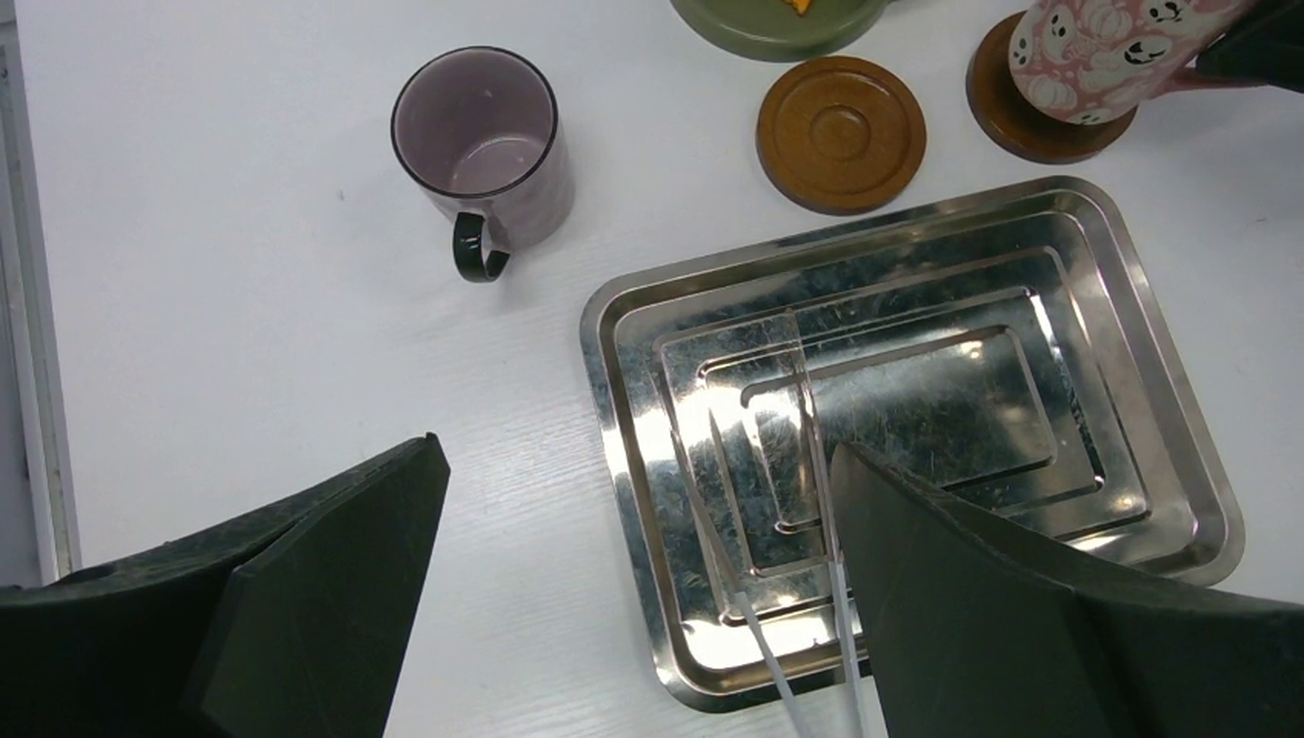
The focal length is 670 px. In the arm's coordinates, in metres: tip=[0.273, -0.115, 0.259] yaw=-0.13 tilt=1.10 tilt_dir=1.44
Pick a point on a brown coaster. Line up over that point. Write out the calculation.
Brown coaster: at (840, 126)
Where the gripper would land: (662, 492)
Offset right in the image ≈ 0.115 m
Offset up in the image ≈ 0.235 m
Image right, in the arm's axes = (cos(yaw), sin(yaw)) = (cos(-0.13), sin(-0.13)) = (0.992, -0.130)
Image up, in the arm's axes = (-sin(yaw), cos(yaw)) = (0.130, 0.992)
Move = offset right × image right + offset up × image up = 0.115 × (0.992, -0.130) + 0.235 × (0.130, 0.992) = (0.145, 0.218) m
New position = tip + move = (0.273, -0.115) + (0.145, 0.218) = (0.418, 0.103) m
Distance to move = √(0.145² + 0.218²) = 0.262 m
Lined up before the move (within 0.02 m)? 0.262 ≥ 0.02, so no
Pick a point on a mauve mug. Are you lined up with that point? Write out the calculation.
Mauve mug: at (477, 122)
Where the gripper would land: (662, 492)
Offset right in the image ≈ -0.112 m
Offset up in the image ≈ 0.218 m
Image right, in the arm's axes = (cos(yaw), sin(yaw)) = (cos(-0.13), sin(-0.13)) = (0.992, -0.130)
Image up, in the arm's axes = (-sin(yaw), cos(yaw)) = (0.130, 0.992)
Move = offset right × image right + offset up × image up = -0.112 × (0.992, -0.130) + 0.218 × (0.130, 0.992) = (-0.083, 0.231) m
New position = tip + move = (0.273, -0.115) + (-0.083, 0.231) = (0.190, 0.116) m
Distance to move = √((-0.083)² + 0.231²) = 0.245 m
Lined up (within 0.02 m)? 0.245 ≥ 0.02, so no
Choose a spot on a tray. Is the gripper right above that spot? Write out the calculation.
Tray: at (966, 306)
Where the gripper would land: (662, 492)
Offset right in the image ≈ 0.189 m
Offset up in the image ≈ 0.114 m
Image right, in the arm's axes = (cos(yaw), sin(yaw)) = (cos(-0.13), sin(-0.13)) = (0.992, -0.130)
Image up, in the arm's axes = (-sin(yaw), cos(yaw)) = (0.130, 0.992)
Move = offset right × image right + offset up × image up = 0.189 × (0.992, -0.130) + 0.114 × (0.130, 0.992) = (0.202, 0.089) m
New position = tip + move = (0.273, -0.115) + (0.202, 0.089) = (0.475, -0.026) m
Distance to move = √(0.202² + 0.089²) = 0.221 m
Lined up (within 0.02 m)? 0.221 ≥ 0.02, so no
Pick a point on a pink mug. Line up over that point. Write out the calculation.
Pink mug: at (1101, 53)
Where the gripper would land: (662, 492)
Offset right in the image ≈ 0.235 m
Offset up in the image ≈ 0.227 m
Image right, in the arm's axes = (cos(yaw), sin(yaw)) = (cos(-0.13), sin(-0.13)) = (0.992, -0.130)
Image up, in the arm's axes = (-sin(yaw), cos(yaw)) = (0.130, 0.992)
Move = offset right × image right + offset up × image up = 0.235 × (0.992, -0.130) + 0.227 × (0.130, 0.992) = (0.263, 0.195) m
New position = tip + move = (0.273, -0.115) + (0.263, 0.195) = (0.536, 0.080) m
Distance to move = √(0.263² + 0.195²) = 0.327 m
Lined up before the move (within 0.02 m)? 0.327 ≥ 0.02, so no
